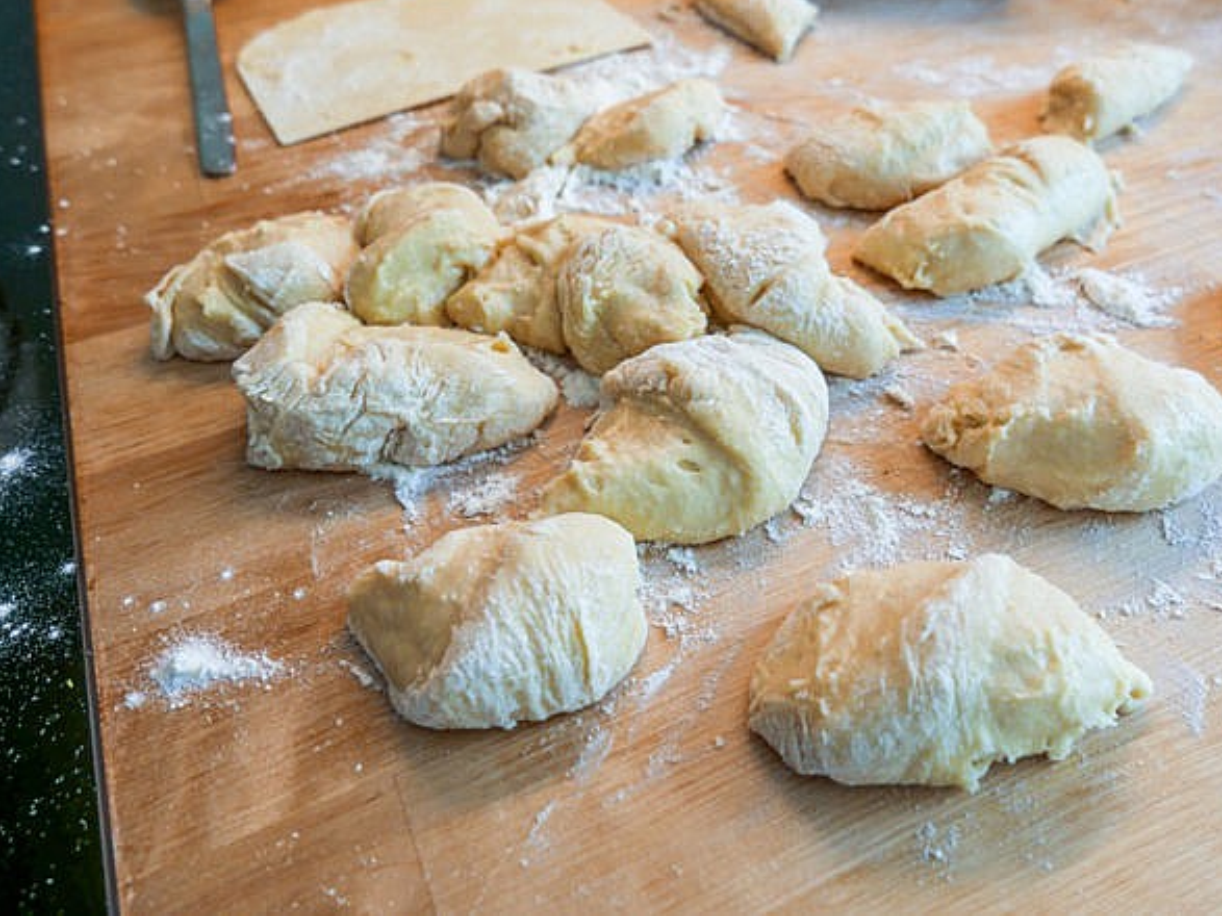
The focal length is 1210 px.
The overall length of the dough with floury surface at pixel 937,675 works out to 100 mm.
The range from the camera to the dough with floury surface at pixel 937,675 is 308 mm.
